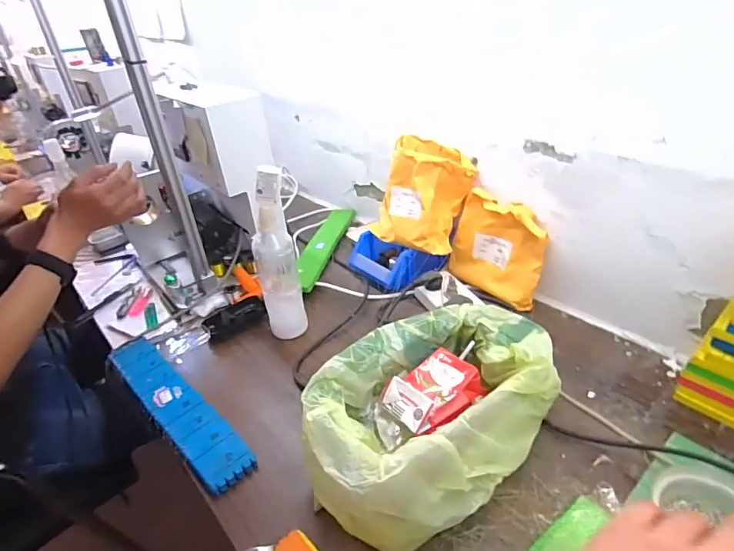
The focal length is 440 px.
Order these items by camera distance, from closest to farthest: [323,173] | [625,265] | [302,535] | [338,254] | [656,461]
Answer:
1. [302,535]
2. [656,461]
3. [625,265]
4. [338,254]
5. [323,173]

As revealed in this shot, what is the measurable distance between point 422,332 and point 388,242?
31.1 cm

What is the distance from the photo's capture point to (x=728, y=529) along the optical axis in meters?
0.26

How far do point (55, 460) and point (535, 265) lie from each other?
2.839ft

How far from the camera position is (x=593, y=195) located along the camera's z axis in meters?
0.64

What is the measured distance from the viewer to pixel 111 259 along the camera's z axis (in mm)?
1003

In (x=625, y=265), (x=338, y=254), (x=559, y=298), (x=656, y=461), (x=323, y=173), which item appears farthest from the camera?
(x=323, y=173)

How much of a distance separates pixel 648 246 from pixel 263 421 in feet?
1.89

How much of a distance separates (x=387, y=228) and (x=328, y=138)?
13.13 inches

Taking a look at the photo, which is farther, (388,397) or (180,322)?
(180,322)

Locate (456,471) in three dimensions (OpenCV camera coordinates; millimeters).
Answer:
(88, 193, 436)

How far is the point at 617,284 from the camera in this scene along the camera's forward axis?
0.67 m

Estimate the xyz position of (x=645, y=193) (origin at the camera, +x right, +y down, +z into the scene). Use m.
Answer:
(0.369, -0.109, 0.589)

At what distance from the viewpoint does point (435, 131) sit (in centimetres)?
81.0

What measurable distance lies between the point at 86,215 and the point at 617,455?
80.1 centimetres

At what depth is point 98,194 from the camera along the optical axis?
68.3 cm

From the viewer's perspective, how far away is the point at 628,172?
59.0 centimetres

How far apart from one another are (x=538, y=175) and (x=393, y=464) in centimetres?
49.1

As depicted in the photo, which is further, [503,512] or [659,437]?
[659,437]

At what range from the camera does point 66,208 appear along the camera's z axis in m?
0.67

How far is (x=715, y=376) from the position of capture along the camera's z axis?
0.53 metres

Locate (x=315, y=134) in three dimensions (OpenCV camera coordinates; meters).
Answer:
(-0.124, -0.341, 1.072)

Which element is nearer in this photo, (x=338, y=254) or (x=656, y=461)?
(x=656, y=461)
